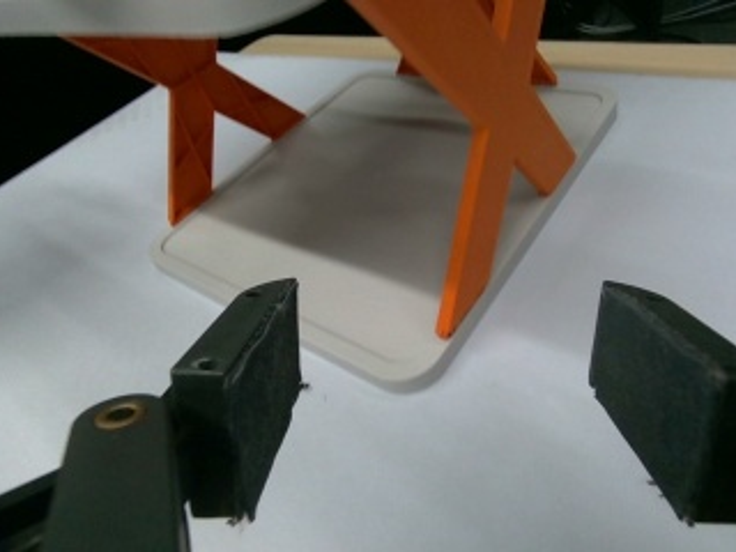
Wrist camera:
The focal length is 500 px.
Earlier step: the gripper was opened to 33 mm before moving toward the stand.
Is distance camera to the base plate located at column 371, row 196 smaller than 400 mm? Reply YES or NO.
Answer: YES
Find the real distance, not the image one, between the base plate located at column 371, row 196 and the surface at column 461, row 373. Answer in a sentence.
Answer: The Euclidean distance from the base plate located at column 371, row 196 to the surface at column 461, row 373 measures 145 mm.
the depth at the surface at column 702, row 307? Answer in a sentence.
Answer: From the viewpoint of this photo, the surface at column 702, row 307 is 214 mm away.
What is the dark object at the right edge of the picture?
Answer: A gripper finger
camera to the surface at column 461, row 373 distance pls
Answer in a sentence.
Answer: The z-distance from the camera to the surface at column 461, row 373 is 229 mm.
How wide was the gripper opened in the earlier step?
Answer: The gripper was opened to 33 mm.
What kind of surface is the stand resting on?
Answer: It is resting on a plain, white, flat surface that looks like a tabletop.
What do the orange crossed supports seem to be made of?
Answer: Orange plastic
